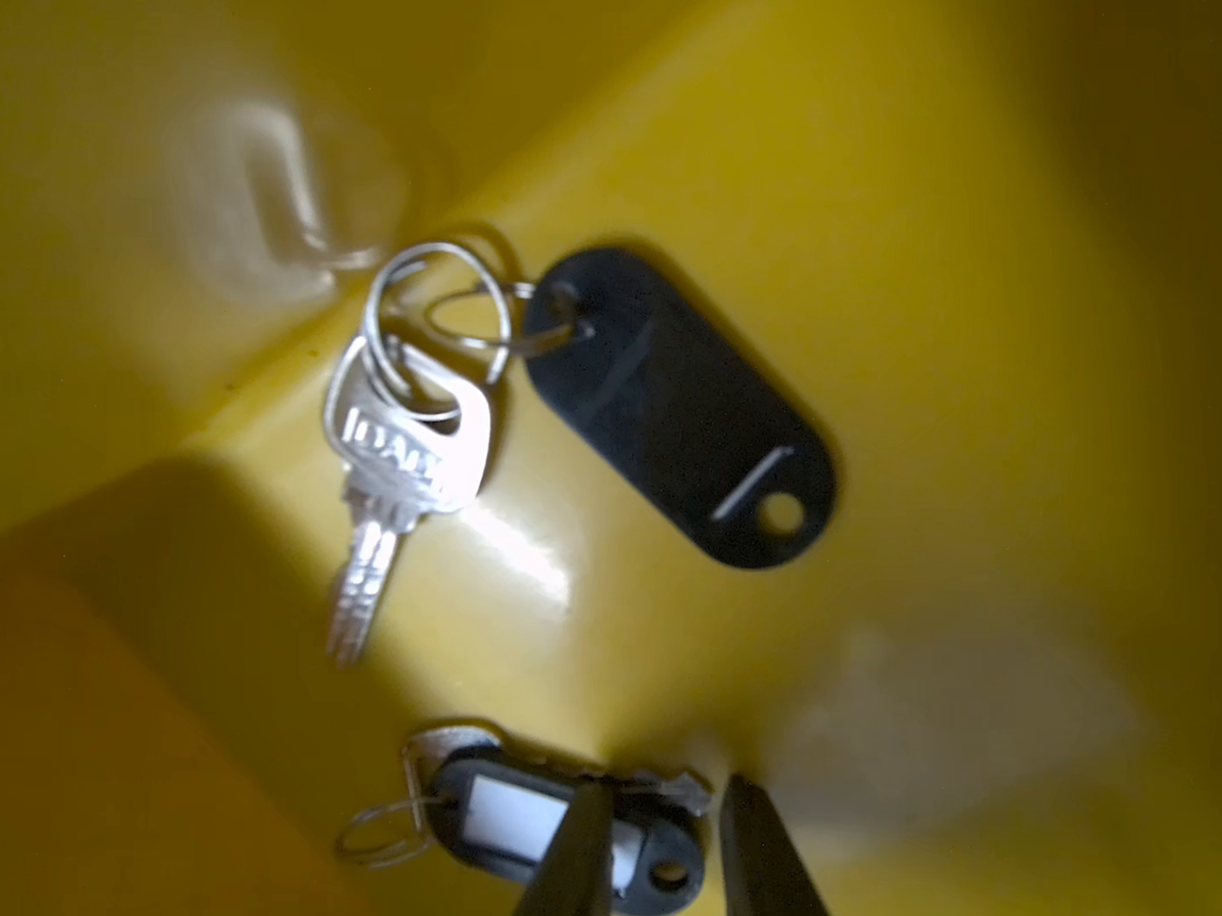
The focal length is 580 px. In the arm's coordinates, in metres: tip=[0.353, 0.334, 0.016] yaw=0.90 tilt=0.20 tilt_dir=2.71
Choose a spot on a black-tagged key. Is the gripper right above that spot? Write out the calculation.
Black-tagged key: pixel (647, 385)
Spot straight below the gripper: (669, 809)
Error right in the picture ~ -0.004 m
Error up in the picture ~ 0.065 m
Picture right, in the arm's axes = (cos(yaw), sin(yaw)) = (cos(0.90), sin(0.90)) = (0.622, 0.783)
Picture up, in the arm's axes = (-sin(yaw), cos(yaw)) = (-0.783, 0.622)
Move = error right * picture right + error up * picture up = -0.004 * (0.622, 0.783) + 0.065 * (-0.783, 0.622) = (-0.053, 0.037) m
Goal = tip + move = (0.353, 0.334) + (-0.053, 0.037) = (0.300, 0.371) m
Length of the move = sqrt((-0.053)**2 + 0.037**2) = 0.065 m
Lined up (within 0.02 m)? 0.065 >= 0.02, so no
